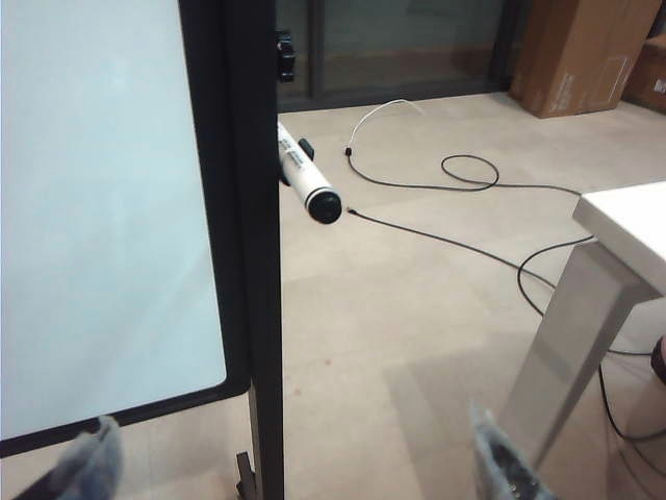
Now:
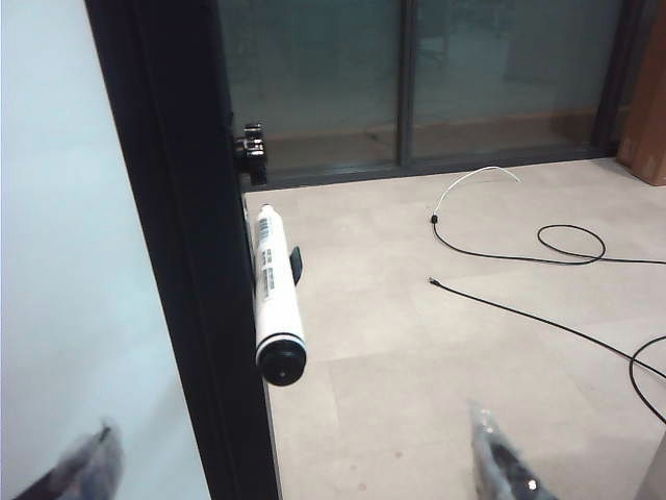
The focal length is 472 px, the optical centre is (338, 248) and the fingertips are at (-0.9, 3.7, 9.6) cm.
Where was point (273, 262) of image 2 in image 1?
[292, 147]
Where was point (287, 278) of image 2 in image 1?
[308, 157]
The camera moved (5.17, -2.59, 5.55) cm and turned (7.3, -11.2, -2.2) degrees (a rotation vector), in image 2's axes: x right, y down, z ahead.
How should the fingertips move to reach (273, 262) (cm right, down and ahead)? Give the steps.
Same point in image 1: (292, 147)
Lens distortion: small
Without the rotation = (292, 147) rotated by (-7.3, 11.2, 2.2) degrees = (387, 209)
Parallax in x = 387 − 273 = 114 px
Pixels from centre = 387 − 338 = 49 px
Depth = (focal length × move right − pixels from centre × move ahead) ÷ parallax = (472 × 5.17 − 49 × 5.55) ÷ 114 = (2440.24 − 271.95) ÷ 114 = 2168.29 ÷ 114 = 19.0 cm
Right of the camera = (x − centre x) × depth ÷ focal length = (273 − 338) × 19.0 ÷ 472 = -2.6 cm
Down from the camera = (y − centre y) × depth ÷ focal length = (262 − 248) × 19.0 ÷ 472 = 0.6 cm
From the fingertips = (right, down, depth) − fingertips = (-2.6, 0.6, 19.0) − (-0.9, 3.7, 9.6) = (-1.7, -3.1, 9.4) cm
Is that point where the fingertips would close? no
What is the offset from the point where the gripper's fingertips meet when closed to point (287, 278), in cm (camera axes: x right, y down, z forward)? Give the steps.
Same point in image 1: (308, 157)
Lens distortion: small
Without the rotation = (308, 157) rotated by (-7.3, 11.2, 2.2) degrees = (403, 219)
Parallax in x = 403 − 287 = 116 px
Pixels from centre = 403 − 338 = 65 px
Depth = (focal length × move right − pixels from centre × move ahead) ÷ parallax = (472 × 5.17 − 65 × 5.55) ÷ 116 = (2440.24 − 360.75) ÷ 116 = 2079.49 ÷ 116 = 17.9 cm
Right of the camera = (x − centre x) × depth ÷ focal length = (287 − 338) × 17.9 ÷ 472 = -1.9 cm
Down from the camera = (y − centre y) × depth ÷ focal length = (278 − 248) × 17.9 ÷ 472 = 1.1 cm
From the fingertips = (right, down, depth) − fingertips = (-1.9, 1.1, 17.9) − (-0.9, 3.7, 9.6) = (-1.0, -2.6, 8.3) cm
Is that point where the fingertips would close? no
